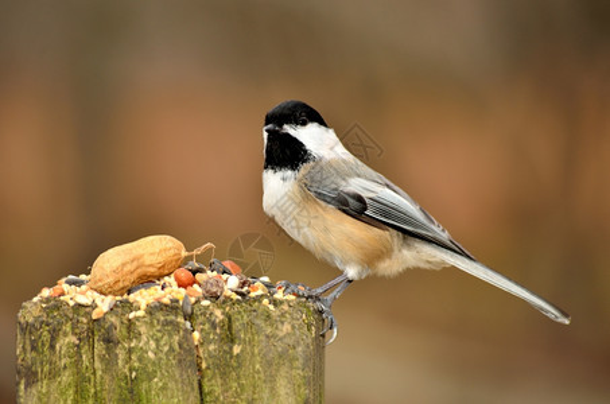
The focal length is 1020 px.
Seen from the camera, the bird at (x=354, y=213) lies at a depth of 40 cm.
The peanut shell at (x=135, y=264) has a depth from the camera of 34 cm.
The depth at the point at (x=321, y=228) is 40 cm.
Of the two, the point at (x=284, y=198) and the point at (x=171, y=249), the farther is the point at (x=284, y=198).
The distance between the lens and the point at (x=94, y=315) is 30 cm.
A straight line from the peanut shell at (x=135, y=264) to the bird at (x=354, y=213) would be 10 cm long.
